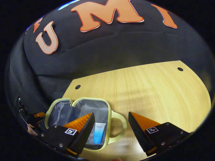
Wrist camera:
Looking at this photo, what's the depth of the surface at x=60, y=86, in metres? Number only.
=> 0.686
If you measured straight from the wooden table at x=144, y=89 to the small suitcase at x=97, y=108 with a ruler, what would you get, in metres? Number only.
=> 0.271
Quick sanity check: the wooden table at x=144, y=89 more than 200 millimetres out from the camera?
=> yes
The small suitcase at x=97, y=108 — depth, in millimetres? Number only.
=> 343
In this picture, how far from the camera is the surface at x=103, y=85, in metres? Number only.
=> 0.461
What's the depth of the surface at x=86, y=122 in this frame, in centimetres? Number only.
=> 10.2
